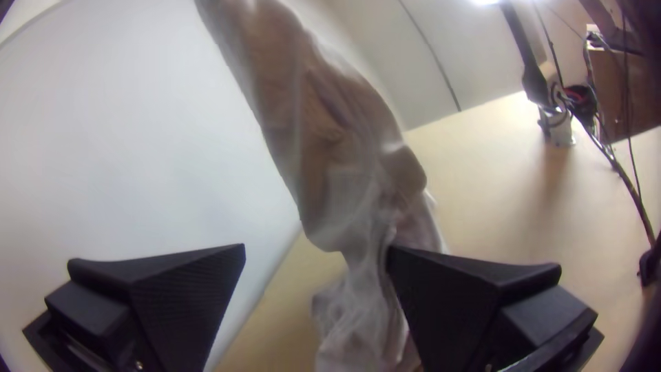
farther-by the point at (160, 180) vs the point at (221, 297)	431 mm
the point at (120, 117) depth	450 mm
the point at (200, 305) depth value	68 mm
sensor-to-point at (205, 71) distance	668 mm
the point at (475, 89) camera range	1379 mm
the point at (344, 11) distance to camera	1509 mm
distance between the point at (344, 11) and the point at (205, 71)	1473 mm
